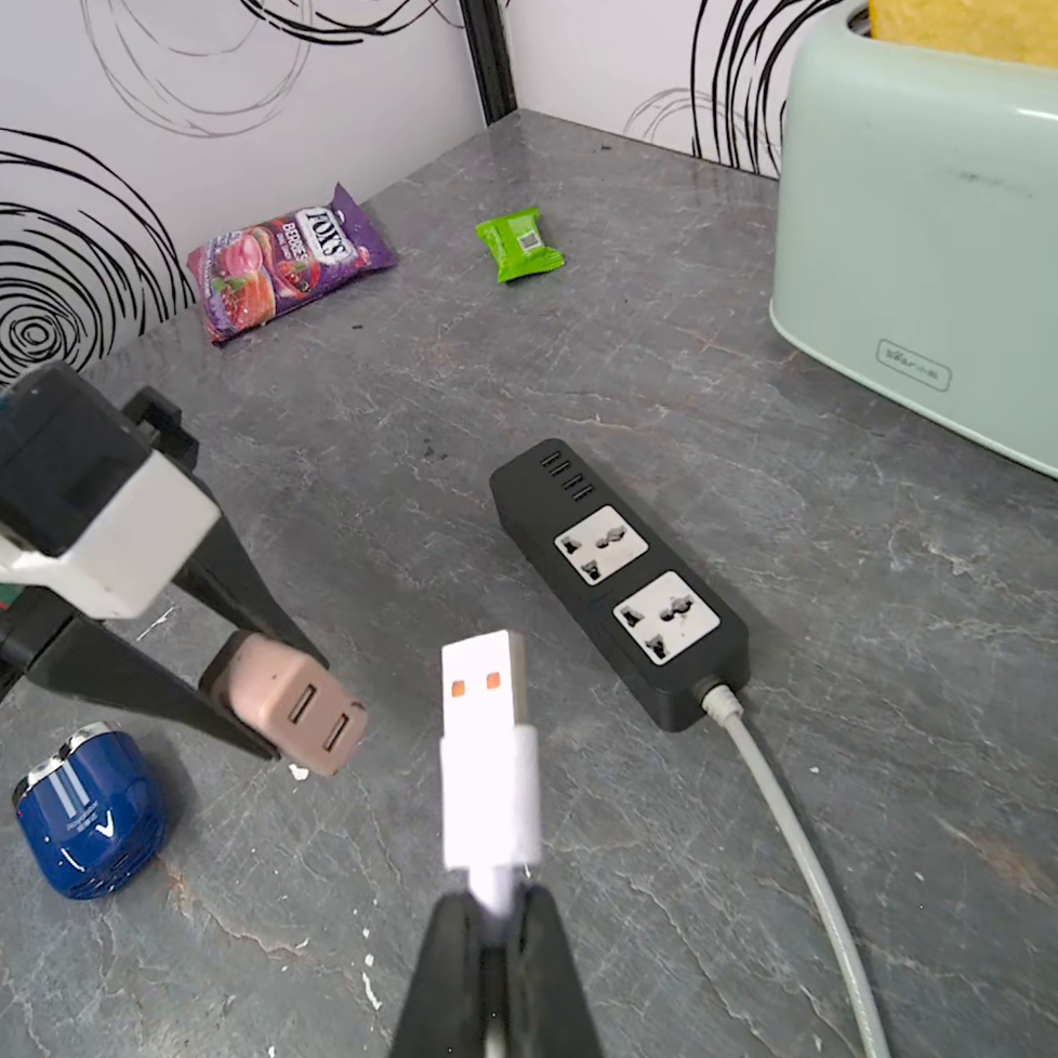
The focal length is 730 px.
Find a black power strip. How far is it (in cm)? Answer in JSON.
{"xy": [638, 599], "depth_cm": 32.6}
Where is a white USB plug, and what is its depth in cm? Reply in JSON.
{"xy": [487, 735], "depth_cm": 9.4}
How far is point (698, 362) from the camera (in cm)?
46.1
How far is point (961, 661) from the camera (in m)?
0.306
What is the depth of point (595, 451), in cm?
43.3
